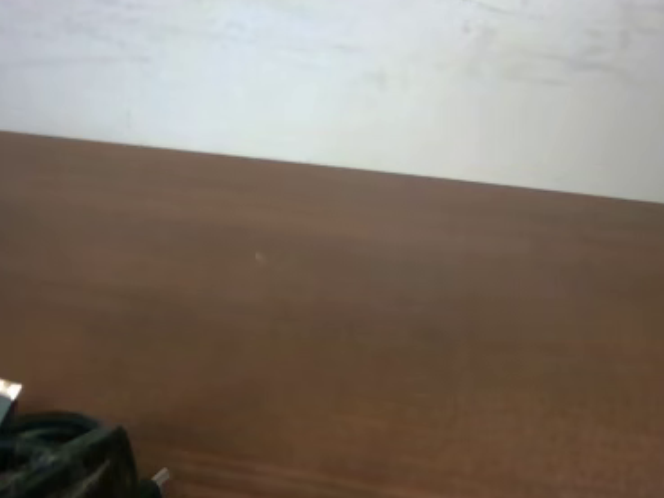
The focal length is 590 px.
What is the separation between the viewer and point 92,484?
88mm

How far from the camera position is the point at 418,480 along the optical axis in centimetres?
28.9

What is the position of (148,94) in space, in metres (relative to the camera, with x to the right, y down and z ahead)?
(-0.186, -0.160, 0.642)

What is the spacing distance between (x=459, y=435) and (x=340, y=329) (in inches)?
4.50

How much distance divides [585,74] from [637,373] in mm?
310

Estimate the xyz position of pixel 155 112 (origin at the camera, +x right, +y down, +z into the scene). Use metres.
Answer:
(-0.181, -0.143, 0.649)

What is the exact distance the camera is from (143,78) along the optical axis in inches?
24.96

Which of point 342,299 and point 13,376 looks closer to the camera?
point 13,376

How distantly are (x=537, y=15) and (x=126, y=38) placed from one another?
401mm

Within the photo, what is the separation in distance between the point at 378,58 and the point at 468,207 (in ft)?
0.557

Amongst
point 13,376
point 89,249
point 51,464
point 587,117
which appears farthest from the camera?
point 587,117

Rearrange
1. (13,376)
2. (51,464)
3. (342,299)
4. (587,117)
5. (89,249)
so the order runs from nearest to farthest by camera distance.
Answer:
1. (51,464)
2. (13,376)
3. (342,299)
4. (89,249)
5. (587,117)

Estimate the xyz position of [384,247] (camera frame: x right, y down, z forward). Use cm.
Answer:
(4.5, -0.1, 49.2)

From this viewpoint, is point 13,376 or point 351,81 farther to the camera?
point 351,81

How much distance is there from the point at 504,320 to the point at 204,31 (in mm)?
407

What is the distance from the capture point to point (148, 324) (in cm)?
40.3

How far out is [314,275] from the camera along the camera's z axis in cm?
45.2

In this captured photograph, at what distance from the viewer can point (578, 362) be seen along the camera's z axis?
364mm

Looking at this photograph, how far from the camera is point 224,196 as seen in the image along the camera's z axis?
0.569 metres

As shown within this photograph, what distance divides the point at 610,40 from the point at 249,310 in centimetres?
40.6

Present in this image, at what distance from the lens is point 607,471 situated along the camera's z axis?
28.8 centimetres

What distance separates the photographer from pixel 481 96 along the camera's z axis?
0.565 metres

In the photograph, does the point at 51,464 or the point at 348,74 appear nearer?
the point at 51,464
